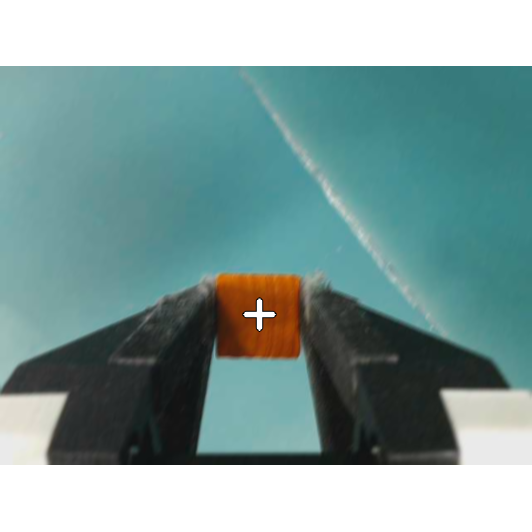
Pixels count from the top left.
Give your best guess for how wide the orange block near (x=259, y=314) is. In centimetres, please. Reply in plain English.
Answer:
About 2.2 cm.
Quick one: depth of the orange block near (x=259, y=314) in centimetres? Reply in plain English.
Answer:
That's 14.0 cm.
